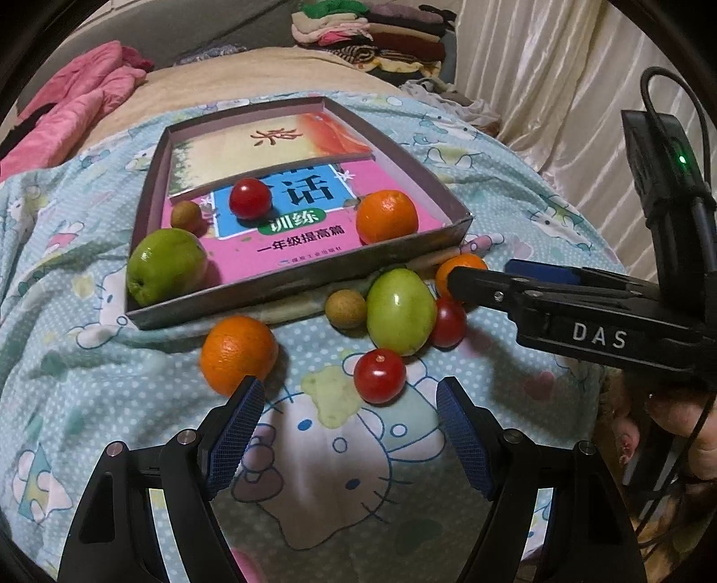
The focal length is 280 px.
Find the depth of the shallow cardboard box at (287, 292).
14.8 cm
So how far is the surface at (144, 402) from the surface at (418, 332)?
14.9 cm
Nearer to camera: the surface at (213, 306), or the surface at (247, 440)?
the surface at (247, 440)
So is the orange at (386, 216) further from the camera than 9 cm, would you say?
yes
